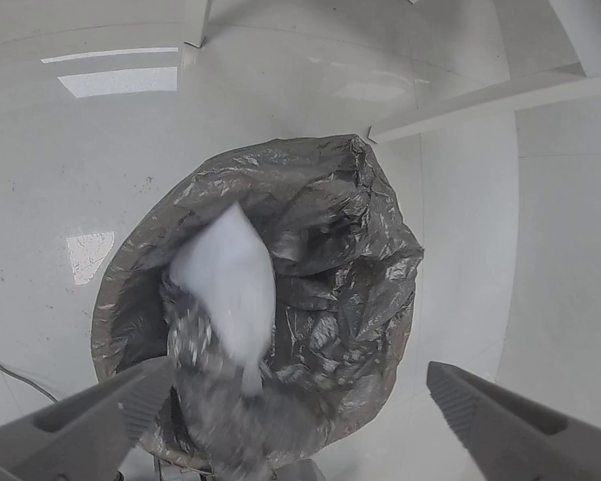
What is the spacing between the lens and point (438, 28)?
513 mm

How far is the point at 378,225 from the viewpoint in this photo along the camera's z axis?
7.37 inches

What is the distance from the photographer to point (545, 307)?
2.299 ft

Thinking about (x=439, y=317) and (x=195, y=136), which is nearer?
(x=195, y=136)

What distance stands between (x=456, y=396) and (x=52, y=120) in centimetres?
47.8

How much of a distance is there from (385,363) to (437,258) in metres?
0.46

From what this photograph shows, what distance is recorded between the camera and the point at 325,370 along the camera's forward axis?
211mm

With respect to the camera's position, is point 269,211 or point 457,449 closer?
point 269,211

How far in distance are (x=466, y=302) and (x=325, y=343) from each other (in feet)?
2.08

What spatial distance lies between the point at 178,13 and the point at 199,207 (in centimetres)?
38.0

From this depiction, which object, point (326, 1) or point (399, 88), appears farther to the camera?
point (399, 88)

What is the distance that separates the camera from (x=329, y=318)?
22.2 cm

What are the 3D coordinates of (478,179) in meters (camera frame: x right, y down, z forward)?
(0.455, -0.153, 0.628)

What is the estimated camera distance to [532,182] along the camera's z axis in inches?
27.11

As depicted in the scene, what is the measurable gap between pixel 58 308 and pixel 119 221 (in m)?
0.16

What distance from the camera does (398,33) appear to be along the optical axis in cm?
47.1

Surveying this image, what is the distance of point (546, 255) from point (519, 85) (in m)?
0.73

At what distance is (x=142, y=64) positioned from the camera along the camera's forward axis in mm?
310

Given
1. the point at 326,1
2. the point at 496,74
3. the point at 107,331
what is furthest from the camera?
the point at 496,74

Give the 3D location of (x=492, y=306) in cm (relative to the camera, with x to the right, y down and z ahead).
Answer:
(59.7, 20.7, 75.1)

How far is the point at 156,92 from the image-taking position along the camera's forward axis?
326 millimetres

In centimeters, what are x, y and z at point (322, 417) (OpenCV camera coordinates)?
(1.8, 13.9, 19.6)

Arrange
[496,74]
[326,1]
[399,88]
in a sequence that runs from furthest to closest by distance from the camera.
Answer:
[496,74]
[399,88]
[326,1]
